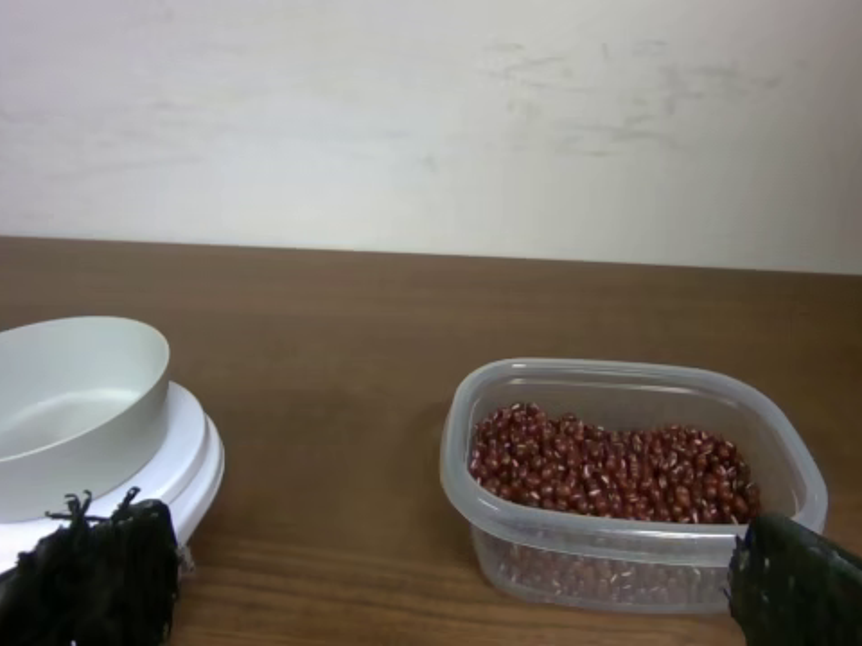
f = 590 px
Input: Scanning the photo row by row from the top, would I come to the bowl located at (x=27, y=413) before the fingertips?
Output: yes
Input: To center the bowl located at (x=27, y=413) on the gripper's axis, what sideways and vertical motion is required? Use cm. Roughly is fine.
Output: left by 24 centimeters and down by 11 centimeters
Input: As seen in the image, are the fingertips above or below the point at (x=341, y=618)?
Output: above
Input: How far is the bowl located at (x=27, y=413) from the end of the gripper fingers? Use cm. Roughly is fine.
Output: 33 centimeters
